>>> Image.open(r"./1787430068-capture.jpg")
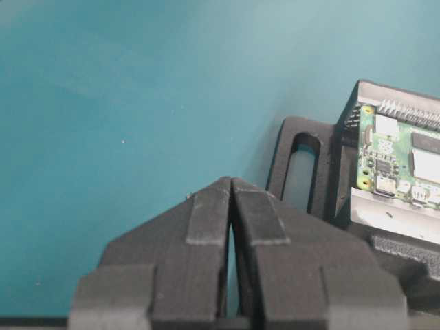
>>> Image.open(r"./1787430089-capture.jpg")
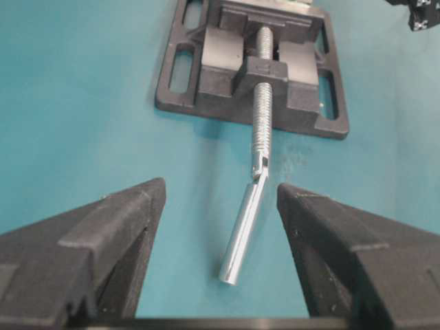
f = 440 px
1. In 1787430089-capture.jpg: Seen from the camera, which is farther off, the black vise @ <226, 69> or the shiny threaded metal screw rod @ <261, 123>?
the black vise
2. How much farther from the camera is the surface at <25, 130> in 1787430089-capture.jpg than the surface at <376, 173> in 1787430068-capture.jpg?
11.5 cm
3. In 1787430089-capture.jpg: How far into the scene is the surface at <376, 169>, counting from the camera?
34.4 cm
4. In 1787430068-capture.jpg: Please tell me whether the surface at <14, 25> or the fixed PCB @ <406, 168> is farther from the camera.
the surface at <14, 25>
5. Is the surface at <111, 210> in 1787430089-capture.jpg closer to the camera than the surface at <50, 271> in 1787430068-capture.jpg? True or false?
true
